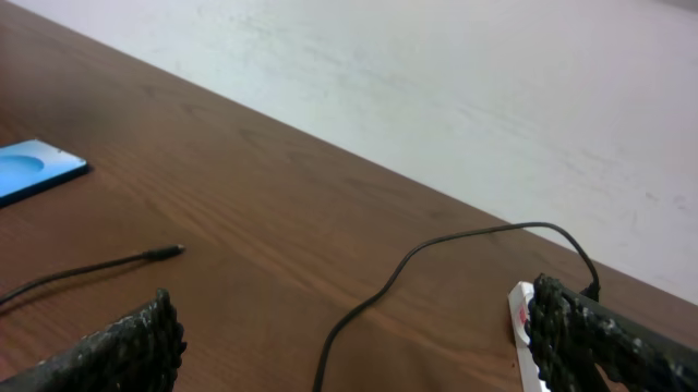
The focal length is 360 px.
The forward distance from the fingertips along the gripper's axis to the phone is 25 centimetres.
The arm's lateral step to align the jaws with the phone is 30 centimetres to the left.
